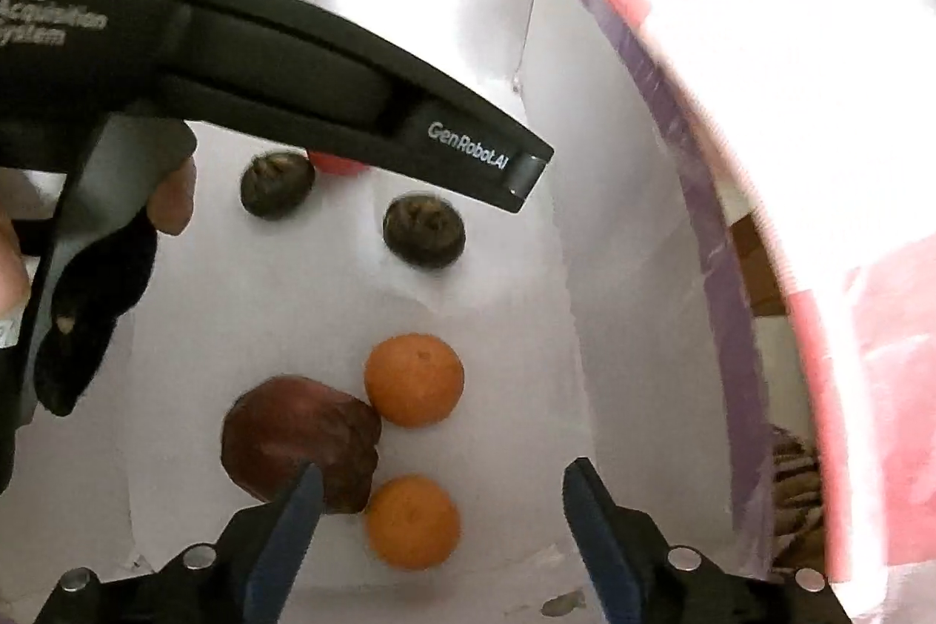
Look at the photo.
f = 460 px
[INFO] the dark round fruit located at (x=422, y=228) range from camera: 23 centimetres
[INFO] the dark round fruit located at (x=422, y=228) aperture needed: 4 centimetres
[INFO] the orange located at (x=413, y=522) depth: 19 centimetres
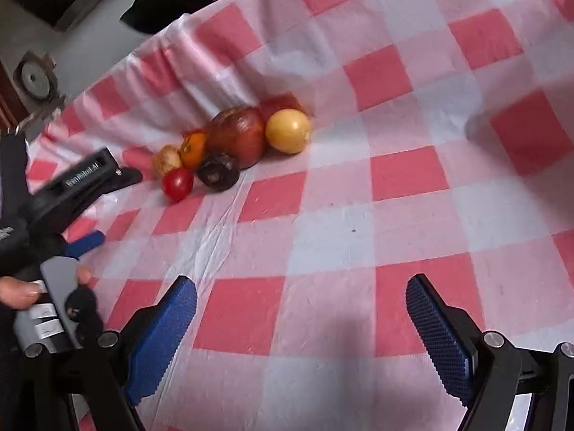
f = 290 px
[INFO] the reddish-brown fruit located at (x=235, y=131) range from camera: 27 centimetres
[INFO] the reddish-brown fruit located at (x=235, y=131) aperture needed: 6 centimetres
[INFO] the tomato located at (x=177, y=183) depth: 30 centimetres
